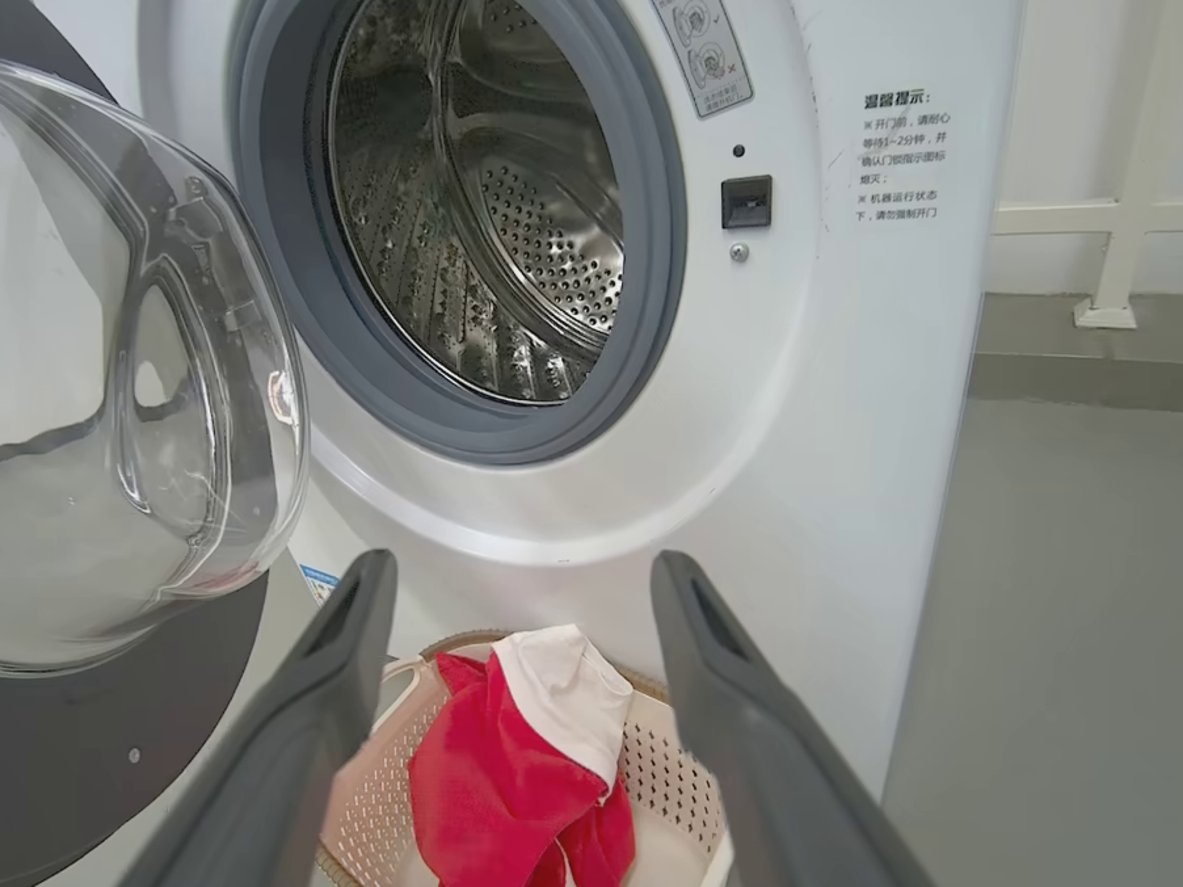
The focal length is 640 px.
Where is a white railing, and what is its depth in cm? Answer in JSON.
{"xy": [1136, 214], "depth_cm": 84.9}
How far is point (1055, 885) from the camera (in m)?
0.44
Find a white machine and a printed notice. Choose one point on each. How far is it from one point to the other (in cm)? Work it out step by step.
White machine: pixel (762, 463), depth ≈ 35.5 cm
Printed notice: pixel (908, 129), depth ≈ 24.5 cm
Difference in the image plane ≈ 13.2 cm
Depth difference = 35.5 - 24.5 = 11.0 cm
Straight-line distance = √(difference in the image plane² + depth difference²) = √(13.2² + 11.0²) = 17.2 cm
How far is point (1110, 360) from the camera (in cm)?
86.1
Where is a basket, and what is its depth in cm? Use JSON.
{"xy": [693, 848], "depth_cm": 49.8}
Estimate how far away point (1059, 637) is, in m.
0.61
